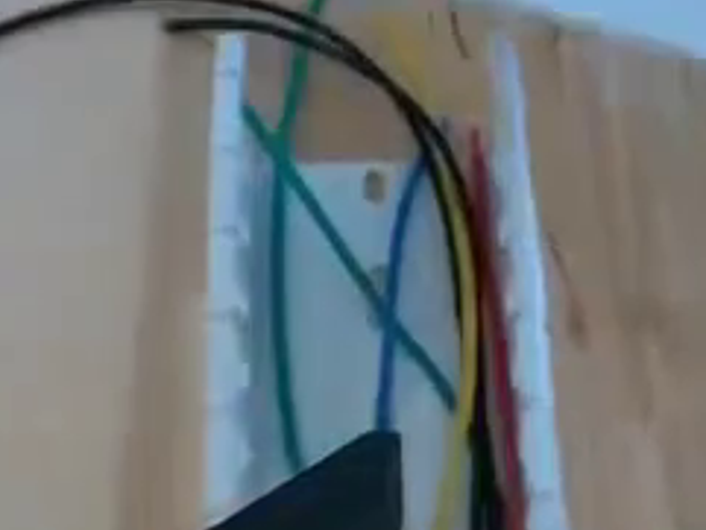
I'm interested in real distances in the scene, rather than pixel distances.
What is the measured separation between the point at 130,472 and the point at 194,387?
0.021 meters

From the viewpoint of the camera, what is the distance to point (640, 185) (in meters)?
0.226

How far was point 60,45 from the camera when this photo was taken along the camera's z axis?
24.3cm

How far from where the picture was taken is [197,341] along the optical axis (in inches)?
8.41

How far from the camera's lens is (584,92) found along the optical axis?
238 mm

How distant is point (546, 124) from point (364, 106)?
0.045 metres

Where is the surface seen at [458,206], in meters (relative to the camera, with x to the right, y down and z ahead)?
(0.025, -0.013, 0.218)

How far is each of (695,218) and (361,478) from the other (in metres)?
0.159

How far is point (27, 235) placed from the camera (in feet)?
0.735

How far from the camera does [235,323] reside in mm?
210

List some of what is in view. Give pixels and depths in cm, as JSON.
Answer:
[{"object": "white slotted plastic duct", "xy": [235, 305], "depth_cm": 21.2}]

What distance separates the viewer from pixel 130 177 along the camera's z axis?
0.230m

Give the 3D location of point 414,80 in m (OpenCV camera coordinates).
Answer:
(0.016, -0.045, 0.236)

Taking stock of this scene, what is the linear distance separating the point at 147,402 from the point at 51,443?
0.020m

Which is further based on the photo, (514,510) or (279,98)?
(279,98)

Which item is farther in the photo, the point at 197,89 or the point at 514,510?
the point at 197,89

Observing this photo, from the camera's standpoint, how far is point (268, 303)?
0.213 meters
